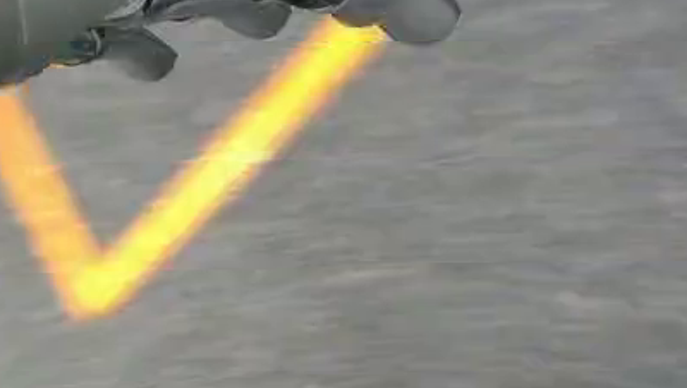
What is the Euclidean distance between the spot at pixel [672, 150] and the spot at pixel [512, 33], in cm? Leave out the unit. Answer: 11.9
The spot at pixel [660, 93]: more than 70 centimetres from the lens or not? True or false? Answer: False.
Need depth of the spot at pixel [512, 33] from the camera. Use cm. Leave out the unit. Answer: 48.1
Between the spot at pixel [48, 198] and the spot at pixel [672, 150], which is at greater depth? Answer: spot at pixel [48, 198]
